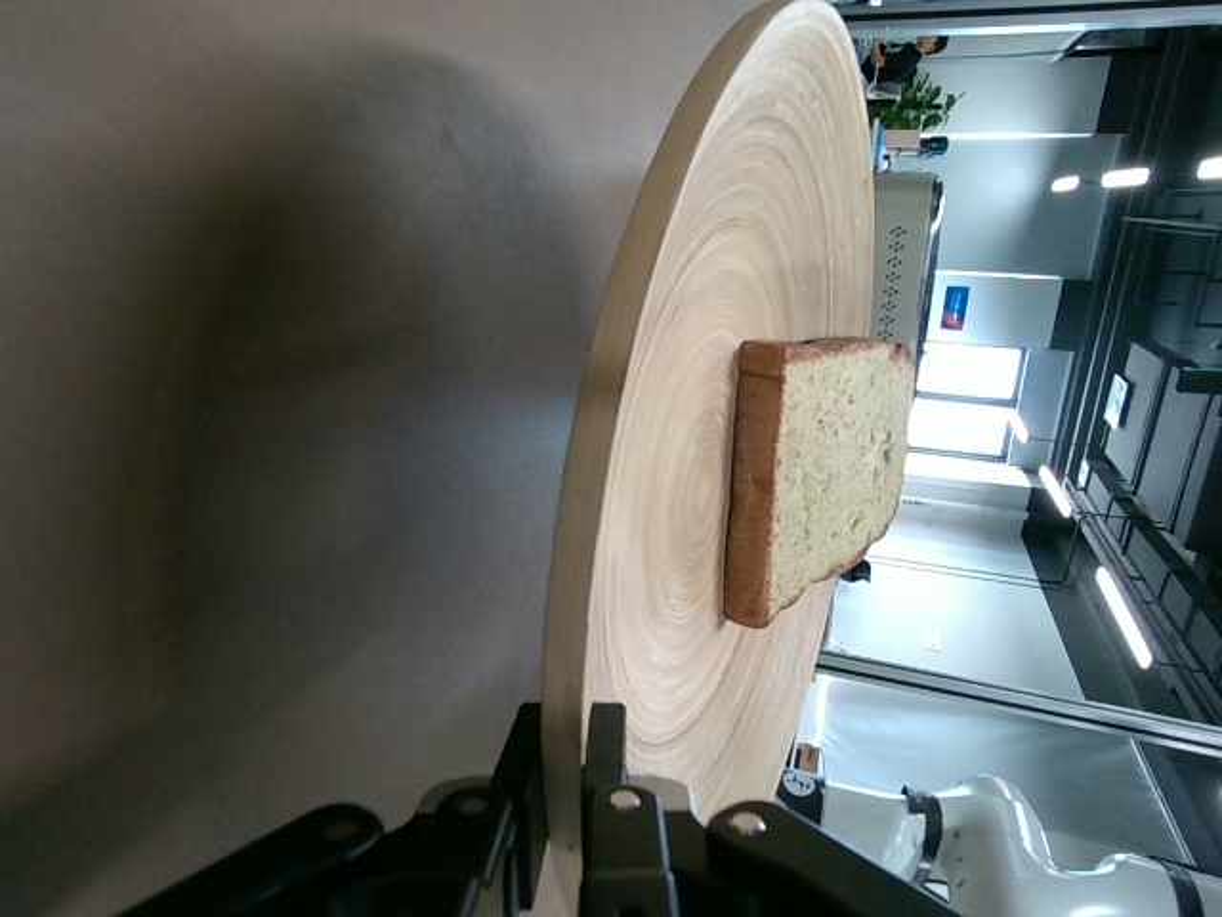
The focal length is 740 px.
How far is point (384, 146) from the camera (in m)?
0.201
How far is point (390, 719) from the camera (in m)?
0.238
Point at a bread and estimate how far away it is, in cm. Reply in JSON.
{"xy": [821, 411], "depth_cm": 27.5}
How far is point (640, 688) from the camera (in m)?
0.221
